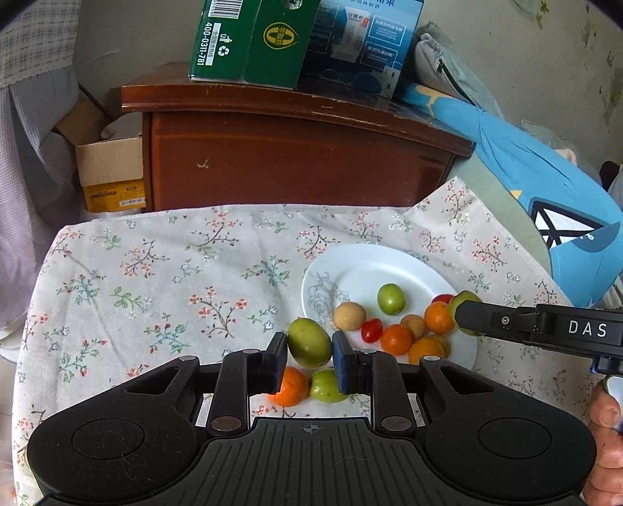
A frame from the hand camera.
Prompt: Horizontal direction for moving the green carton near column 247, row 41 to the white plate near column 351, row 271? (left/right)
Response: Right

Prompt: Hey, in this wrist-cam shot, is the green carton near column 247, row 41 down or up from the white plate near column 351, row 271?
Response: Up

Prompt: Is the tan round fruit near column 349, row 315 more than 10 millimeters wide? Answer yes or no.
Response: Yes

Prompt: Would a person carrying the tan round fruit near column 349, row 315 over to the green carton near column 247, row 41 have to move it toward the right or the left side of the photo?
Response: Left

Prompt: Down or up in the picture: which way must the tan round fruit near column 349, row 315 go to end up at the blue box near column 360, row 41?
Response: Up

